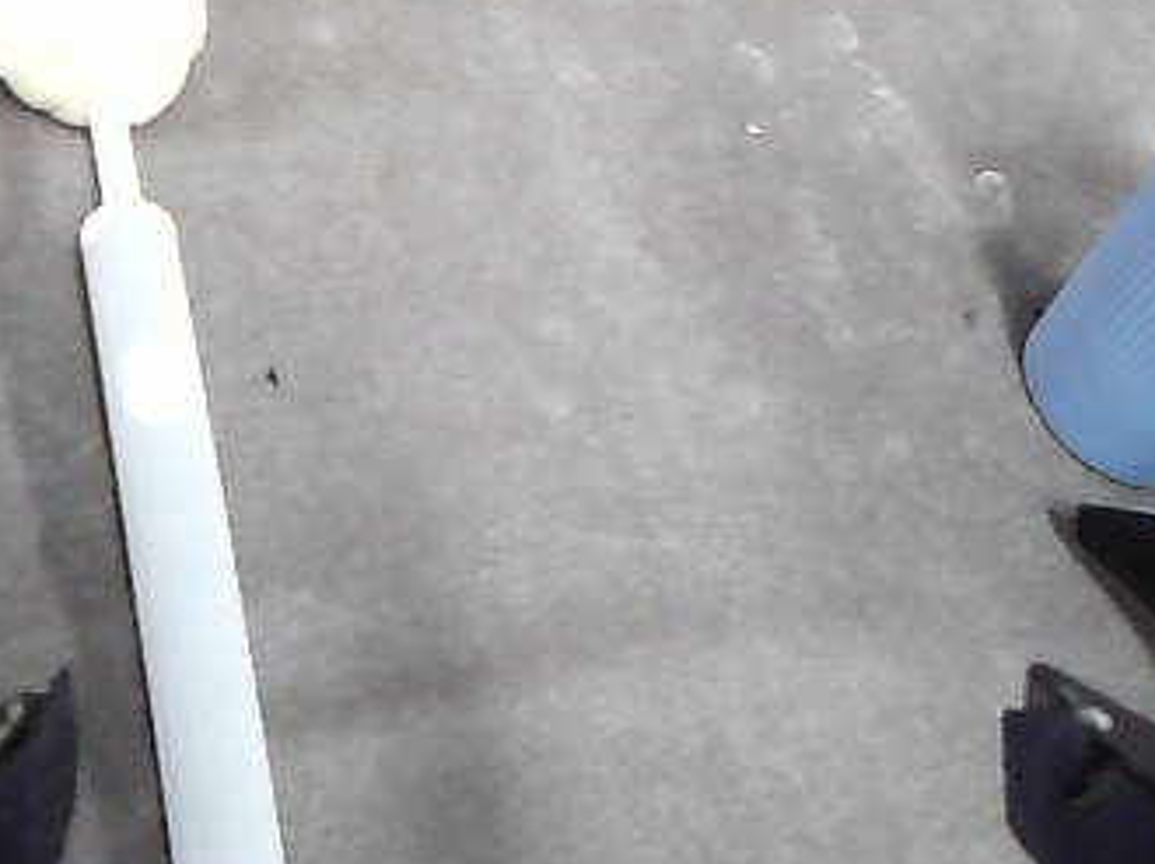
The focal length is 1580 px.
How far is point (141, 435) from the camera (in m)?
0.297
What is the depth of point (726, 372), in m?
0.382
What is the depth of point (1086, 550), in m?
0.391
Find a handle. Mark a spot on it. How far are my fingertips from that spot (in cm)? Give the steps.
Where the fingertips would meet: pixel (548, 725), depth ≈ 13.3 cm
Handle: pixel (222, 823), depth ≈ 27.0 cm
Forward = object depth - fingertip depth = 27.0 - 13.3 = 13.7 cm
Right of the fingertips ≈ -5.5 cm
Down from the fingertips ≈ 4.4 cm
Distance = √(forward² + right² + down²) = √(13.7² + (-5.5)² + 4.4²) = 15.4 cm
